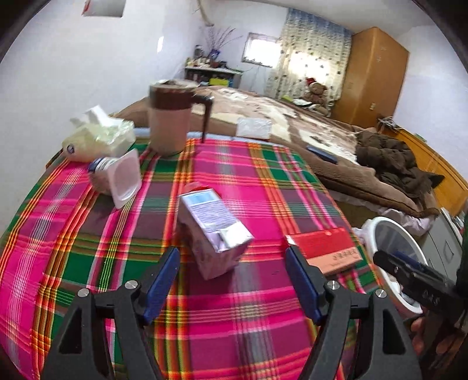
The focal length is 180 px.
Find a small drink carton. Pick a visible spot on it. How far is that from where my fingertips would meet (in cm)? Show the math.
Where the fingertips would meet: at (231, 249), depth ~ 13.1 cm
Small drink carton: at (215, 229), depth ~ 14.1 cm
Forward = object depth - fingertip depth = 14.1 - 13.1 = 1.0 cm
Right of the fingertips ~ -1.3 cm
Down from the fingertips ~ -1.3 cm
Straight-line distance = sqrt(forward**2 + right**2 + down**2) = sqrt(1.0**2 + (-1.3)**2 + (-1.3)**2) = 2.1 cm
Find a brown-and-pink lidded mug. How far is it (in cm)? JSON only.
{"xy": [171, 117], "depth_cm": 26.4}
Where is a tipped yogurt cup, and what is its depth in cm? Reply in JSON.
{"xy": [117, 178], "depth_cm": 18.1}
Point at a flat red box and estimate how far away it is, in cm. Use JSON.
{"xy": [324, 247], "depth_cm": 19.3}
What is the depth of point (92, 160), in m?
0.243
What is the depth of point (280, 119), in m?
0.963
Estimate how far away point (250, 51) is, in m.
1.903
